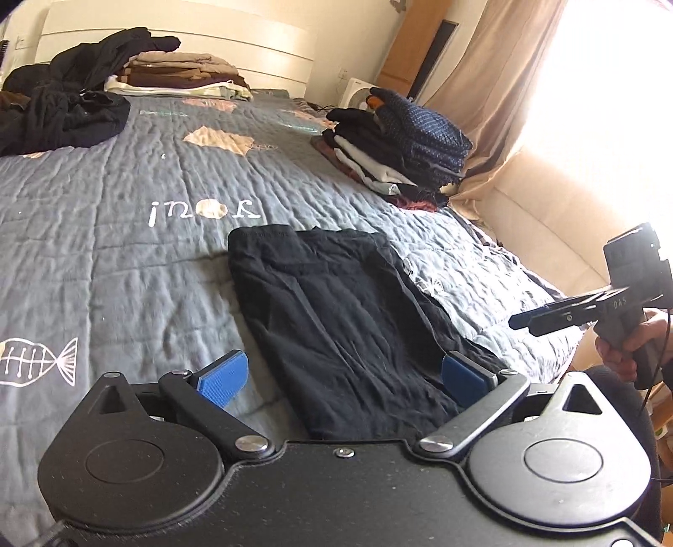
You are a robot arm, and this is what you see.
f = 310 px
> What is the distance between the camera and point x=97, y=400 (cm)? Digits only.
6.6
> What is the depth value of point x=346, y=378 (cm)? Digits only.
30.5
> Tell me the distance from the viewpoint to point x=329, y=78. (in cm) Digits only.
185.4
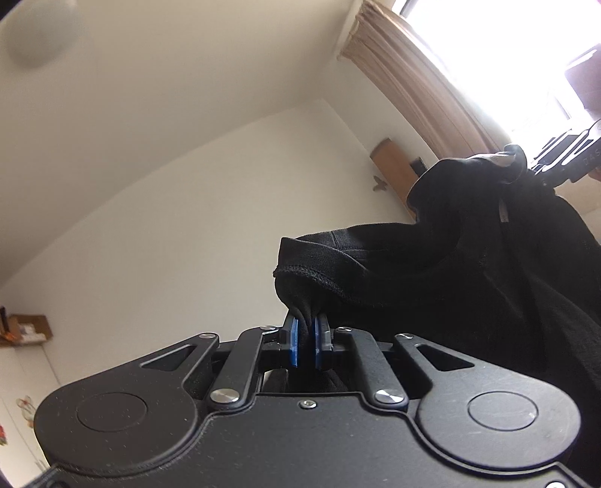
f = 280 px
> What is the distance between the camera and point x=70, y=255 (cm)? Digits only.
177.5
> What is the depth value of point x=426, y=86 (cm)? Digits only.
153.4
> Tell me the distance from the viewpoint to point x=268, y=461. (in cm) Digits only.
4.4
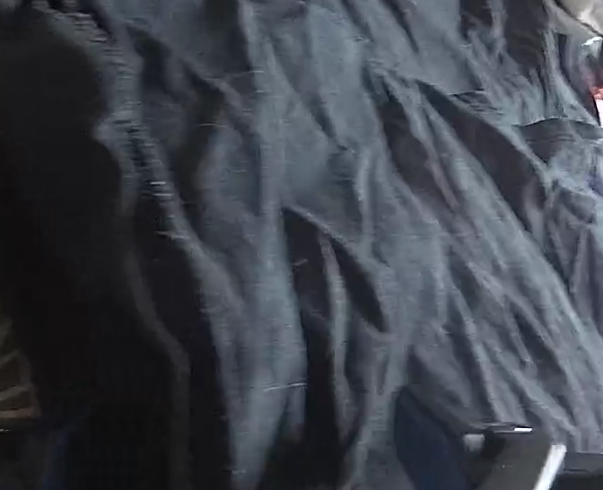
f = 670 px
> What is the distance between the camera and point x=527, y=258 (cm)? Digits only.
31.6
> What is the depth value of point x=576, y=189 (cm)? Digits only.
39.3
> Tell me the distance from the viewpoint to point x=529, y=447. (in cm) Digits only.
9.7
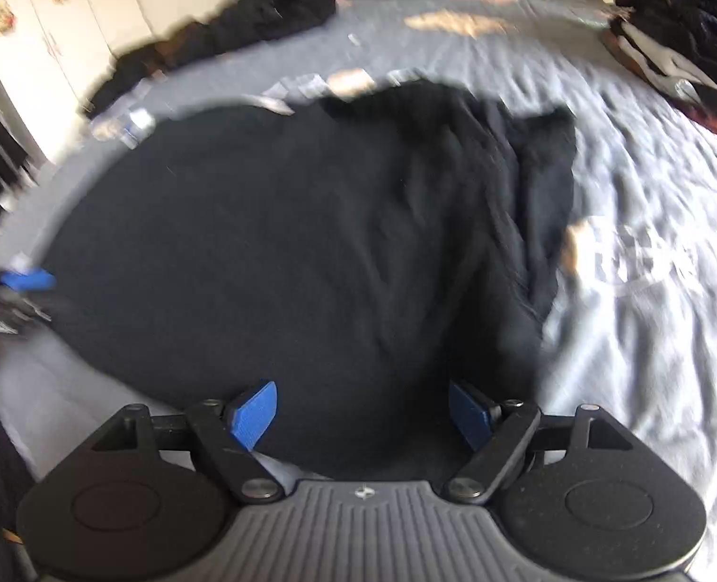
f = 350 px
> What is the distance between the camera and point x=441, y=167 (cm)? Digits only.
22.2
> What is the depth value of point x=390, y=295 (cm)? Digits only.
18.6
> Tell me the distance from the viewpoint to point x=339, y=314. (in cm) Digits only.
18.6
